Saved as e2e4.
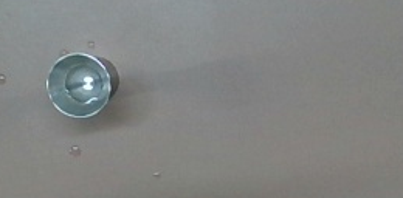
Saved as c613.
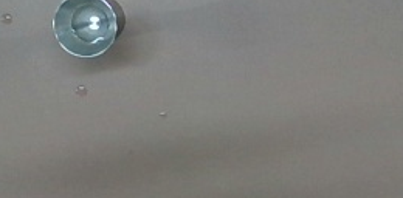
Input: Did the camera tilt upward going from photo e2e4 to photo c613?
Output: no
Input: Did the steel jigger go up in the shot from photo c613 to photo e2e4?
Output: no
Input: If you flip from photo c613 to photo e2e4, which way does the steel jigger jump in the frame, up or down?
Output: down
